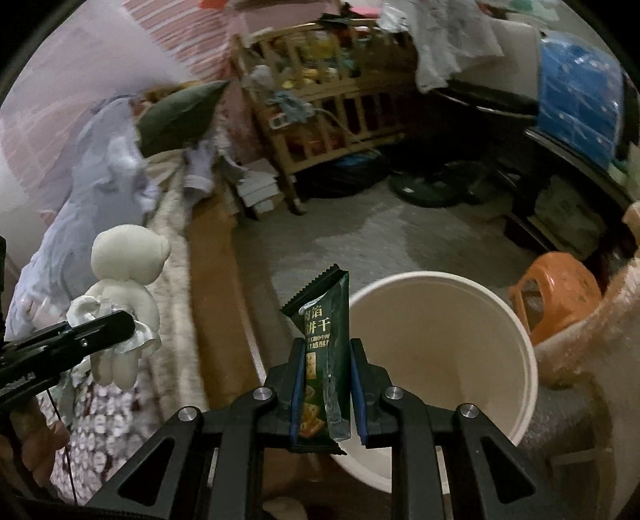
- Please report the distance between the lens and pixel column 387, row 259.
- About 81.8 centimetres.
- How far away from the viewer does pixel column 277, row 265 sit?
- About 91.4 centimetres.
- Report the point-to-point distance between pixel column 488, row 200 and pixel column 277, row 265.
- About 97.8 centimetres.
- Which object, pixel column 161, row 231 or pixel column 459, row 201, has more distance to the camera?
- Pixel column 459, row 201.
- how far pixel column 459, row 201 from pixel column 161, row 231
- About 107.3 centimetres.
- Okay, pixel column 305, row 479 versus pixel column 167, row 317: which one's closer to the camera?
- Pixel column 305, row 479.
